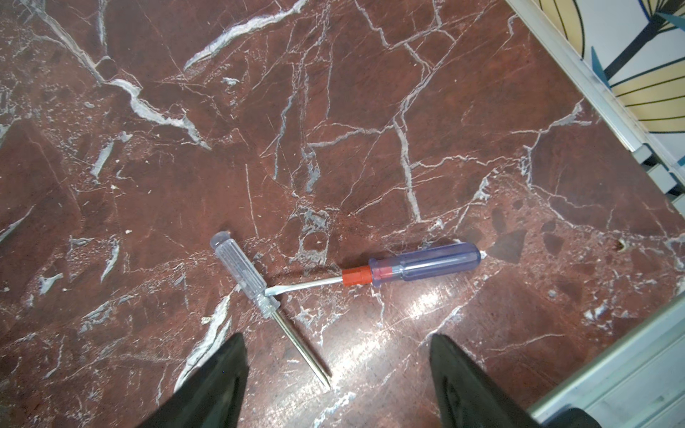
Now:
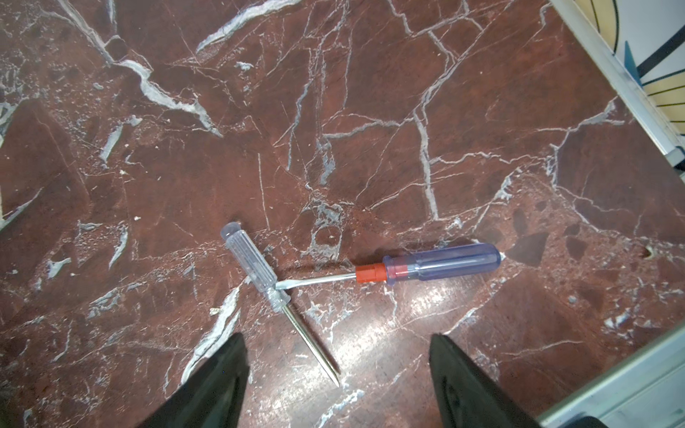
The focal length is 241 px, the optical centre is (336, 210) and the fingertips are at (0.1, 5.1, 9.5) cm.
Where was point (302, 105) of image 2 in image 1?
[287, 116]
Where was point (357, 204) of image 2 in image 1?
[343, 209]
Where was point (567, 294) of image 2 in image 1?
[547, 289]
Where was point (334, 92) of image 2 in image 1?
[317, 104]
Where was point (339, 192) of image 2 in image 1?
[325, 199]
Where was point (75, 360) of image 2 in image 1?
[67, 376]
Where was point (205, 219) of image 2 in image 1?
[195, 230]
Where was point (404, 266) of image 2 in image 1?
[388, 268]
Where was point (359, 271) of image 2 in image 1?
[345, 275]
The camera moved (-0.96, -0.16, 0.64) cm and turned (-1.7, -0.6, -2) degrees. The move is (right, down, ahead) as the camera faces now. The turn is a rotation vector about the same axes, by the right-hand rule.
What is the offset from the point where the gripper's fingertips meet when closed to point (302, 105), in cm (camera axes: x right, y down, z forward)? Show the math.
Match in image 1: (287, 116)
Lens distortion: small
Corrected for the turn = (287, 116) rotated by (1.7, 0.6, 2) degrees = (293, 106)
Shift in x = 293 - 302 = -9 px, too small to triangulate
Depth: about 20.0 cm
Right of the camera: about -2.8 cm
Down from the camera: about -8.2 cm
Offset = (right, down, depth) - fingertips = (-2.8, -8.2, 20.0) - (0.1, 5.1, 9.5) = (-2.9, -13.3, 10.5) cm
Between the fingers? no
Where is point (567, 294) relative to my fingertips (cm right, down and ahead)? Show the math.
Match in image 1: (547, 289)
Lens distortion: small
Corrected for the turn = (547, 289) rotated by (1.7, 0.6, 2) degrees = (547, 289)
Shift in x = 547 - 567 = -20 px
Pixels from centre = 547 - 336 = 211 px
Depth = (focal length * move right - pixels from centre * move ahead) / shift = (241 * (-0.96) - 211 * 0.64) / (-20) = (-231.36 - 135.04) / (-20) = -366.4 / (-20) = 18.3 cm
Right of the camera: about 17.6 cm
Down from the camera: about 6.0 cm
Offset = (right, down, depth) - fingertips = (17.6, 6.0, 18.3) - (0.1, 5.1, 9.5) = (17.5, 0.9, 8.8) cm
Between the fingers? no
